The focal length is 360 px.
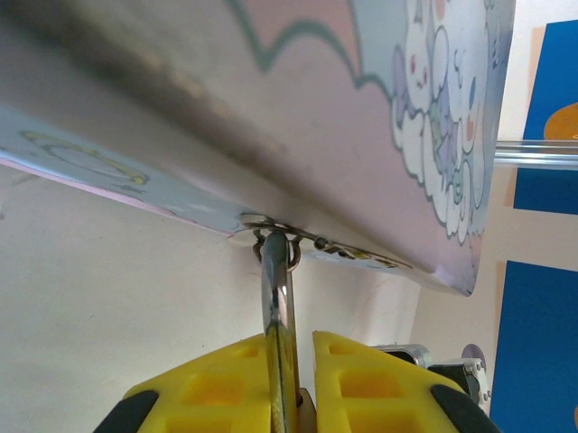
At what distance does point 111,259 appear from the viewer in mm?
97

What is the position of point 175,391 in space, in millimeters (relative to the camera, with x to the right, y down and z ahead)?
(-20, 31, 63)

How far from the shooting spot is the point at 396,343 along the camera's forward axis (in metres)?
0.478

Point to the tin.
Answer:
[361, 135]

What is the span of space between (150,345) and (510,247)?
0.703 metres

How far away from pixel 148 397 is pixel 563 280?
2.384 feet

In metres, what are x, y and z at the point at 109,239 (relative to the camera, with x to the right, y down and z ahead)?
(-0.049, 0.006, 0.096)

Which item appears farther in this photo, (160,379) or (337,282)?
(337,282)

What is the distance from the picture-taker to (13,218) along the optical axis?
0.249ft

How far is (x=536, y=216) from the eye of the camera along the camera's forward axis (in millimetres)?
661

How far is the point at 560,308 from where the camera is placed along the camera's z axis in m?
0.576

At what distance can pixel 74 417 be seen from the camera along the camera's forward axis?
3.69 inches

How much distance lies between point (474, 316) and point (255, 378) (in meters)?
0.655

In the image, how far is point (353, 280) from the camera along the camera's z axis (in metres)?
0.280

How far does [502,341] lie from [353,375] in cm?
63.8

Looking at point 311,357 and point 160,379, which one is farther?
point 311,357

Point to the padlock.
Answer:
(278, 307)

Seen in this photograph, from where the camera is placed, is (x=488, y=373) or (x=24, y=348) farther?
(x=488, y=373)

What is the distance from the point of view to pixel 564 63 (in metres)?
0.553
